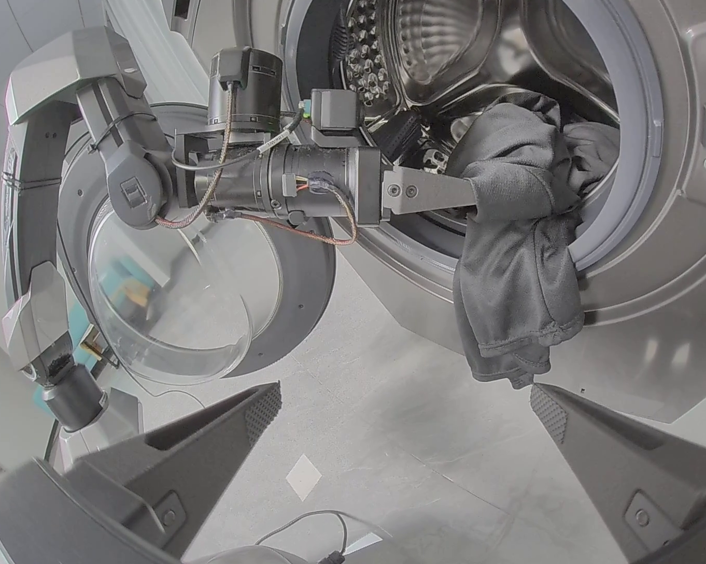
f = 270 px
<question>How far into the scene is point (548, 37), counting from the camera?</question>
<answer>Point (548, 37) sits about 0.203 m away.</answer>
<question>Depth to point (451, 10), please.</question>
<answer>Point (451, 10) sits about 0.263 m away.</answer>
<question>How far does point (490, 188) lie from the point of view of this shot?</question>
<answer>Maybe 0.171 m.</answer>
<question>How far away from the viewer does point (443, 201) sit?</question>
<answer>0.170 m, roughly.</answer>
